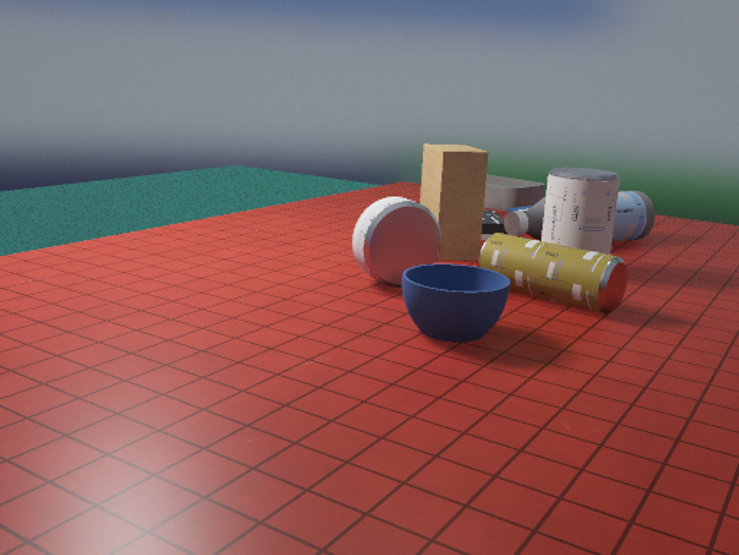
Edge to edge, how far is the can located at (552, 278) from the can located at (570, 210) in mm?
56 millimetres

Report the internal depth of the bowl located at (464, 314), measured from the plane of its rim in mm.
43 millimetres

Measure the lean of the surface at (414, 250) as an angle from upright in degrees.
0°

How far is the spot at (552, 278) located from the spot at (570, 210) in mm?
126 millimetres

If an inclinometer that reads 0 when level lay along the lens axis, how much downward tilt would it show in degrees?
15°

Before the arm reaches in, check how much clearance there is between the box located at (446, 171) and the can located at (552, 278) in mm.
80 millimetres

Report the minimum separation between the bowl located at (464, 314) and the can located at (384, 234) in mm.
82 millimetres

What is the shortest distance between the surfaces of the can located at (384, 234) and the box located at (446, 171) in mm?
73 millimetres

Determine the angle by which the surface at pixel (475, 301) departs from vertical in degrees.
4°

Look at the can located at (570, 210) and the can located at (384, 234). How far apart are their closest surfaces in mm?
136 millimetres

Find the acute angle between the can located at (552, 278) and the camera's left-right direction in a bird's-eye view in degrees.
42°

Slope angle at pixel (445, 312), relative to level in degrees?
77°

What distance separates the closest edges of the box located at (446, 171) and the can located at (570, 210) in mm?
66 millimetres

